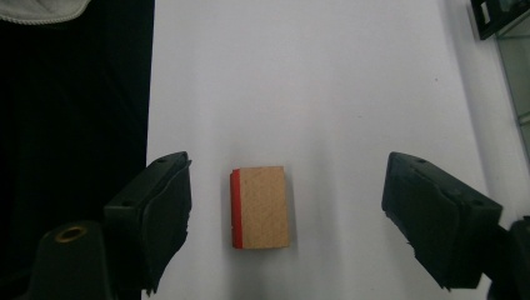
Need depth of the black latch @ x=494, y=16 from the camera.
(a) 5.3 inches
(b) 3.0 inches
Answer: a
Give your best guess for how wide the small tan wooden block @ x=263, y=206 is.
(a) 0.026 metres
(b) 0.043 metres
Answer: a
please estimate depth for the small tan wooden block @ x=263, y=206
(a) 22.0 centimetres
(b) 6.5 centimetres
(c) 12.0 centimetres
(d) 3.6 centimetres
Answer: c
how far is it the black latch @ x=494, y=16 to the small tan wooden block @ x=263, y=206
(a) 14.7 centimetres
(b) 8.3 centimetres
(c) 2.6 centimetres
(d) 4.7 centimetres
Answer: a
